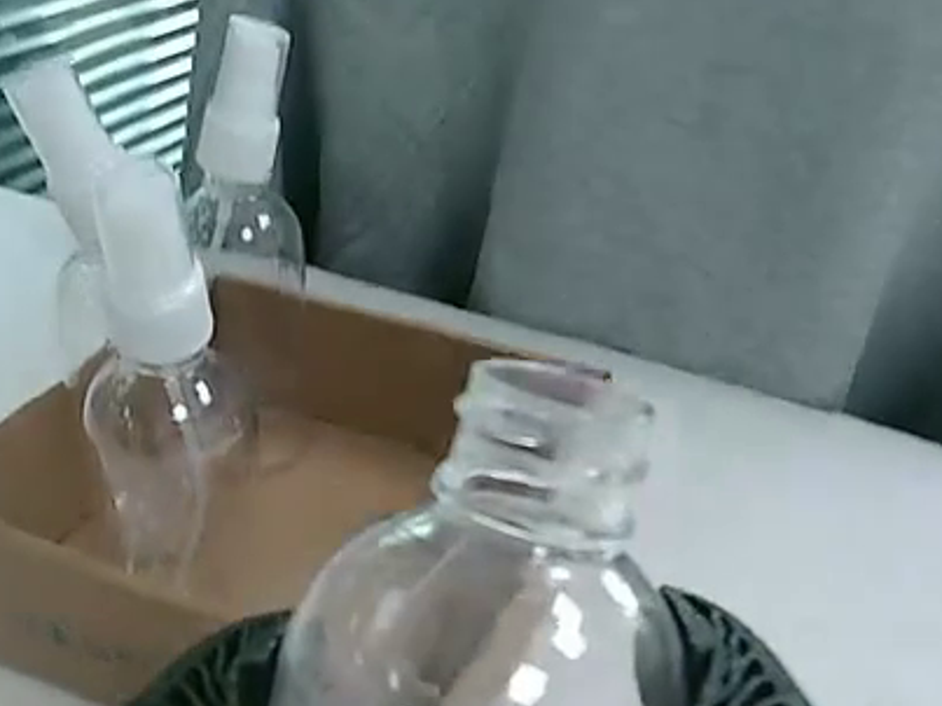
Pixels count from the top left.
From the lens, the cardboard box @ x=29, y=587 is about 26 cm away.
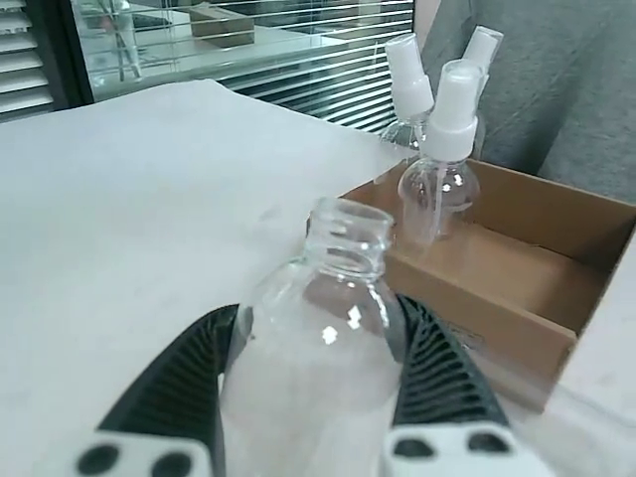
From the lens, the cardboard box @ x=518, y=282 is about 30 cm away.
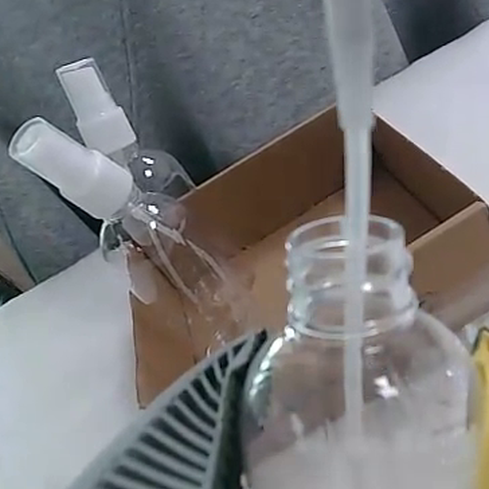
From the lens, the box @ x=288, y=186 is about 36 cm away.
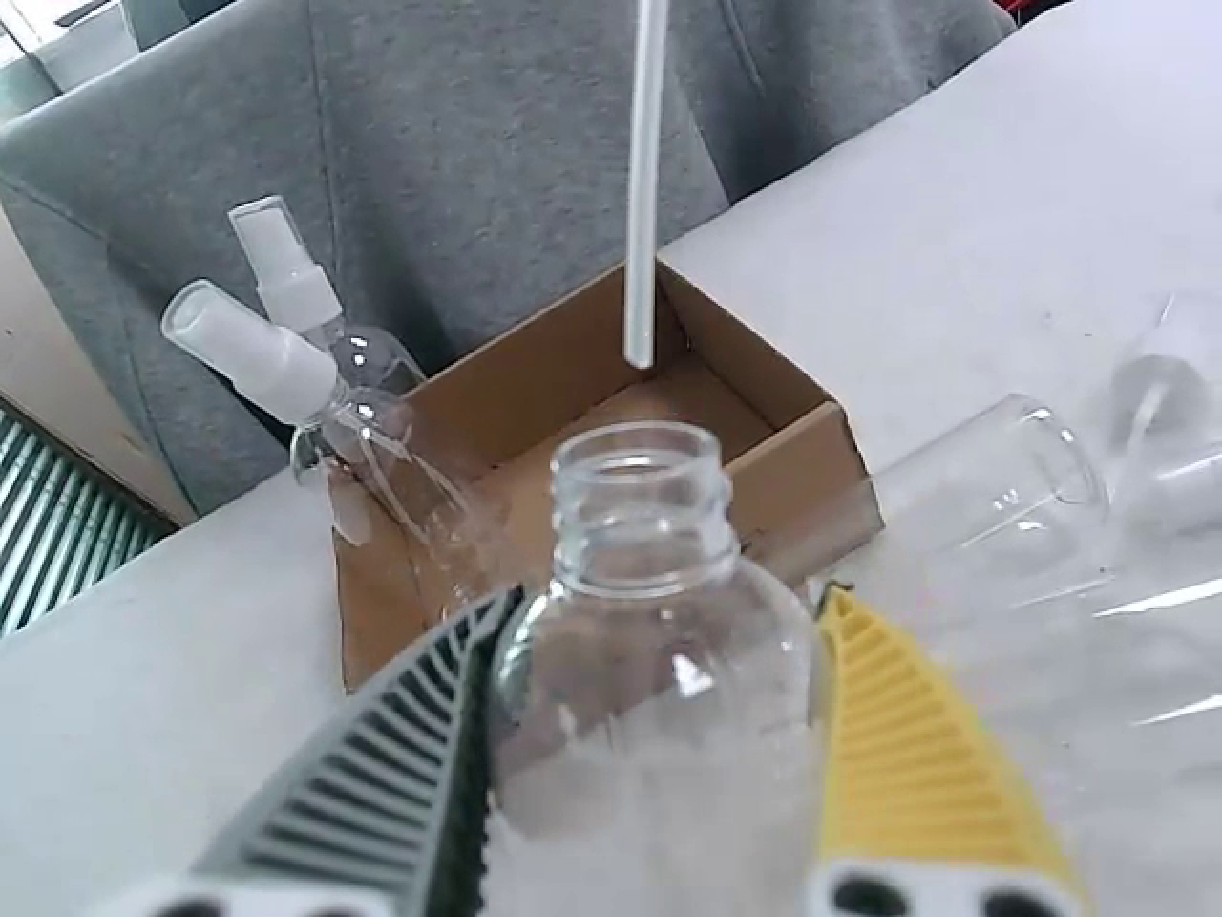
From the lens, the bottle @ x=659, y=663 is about 10 cm away.
